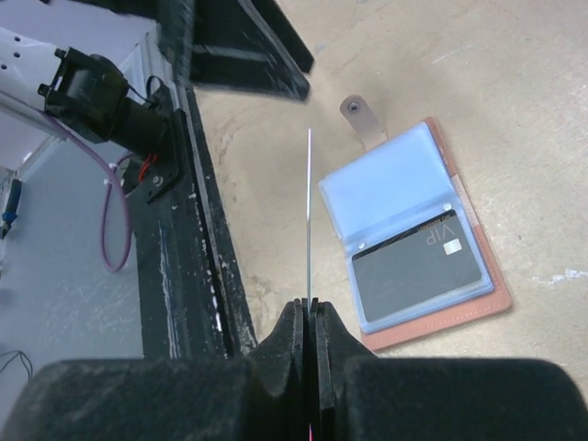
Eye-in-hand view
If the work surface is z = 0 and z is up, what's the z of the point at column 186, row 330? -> about 0.0 cm
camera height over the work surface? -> about 27.5 cm
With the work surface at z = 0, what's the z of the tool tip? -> about 15.3 cm
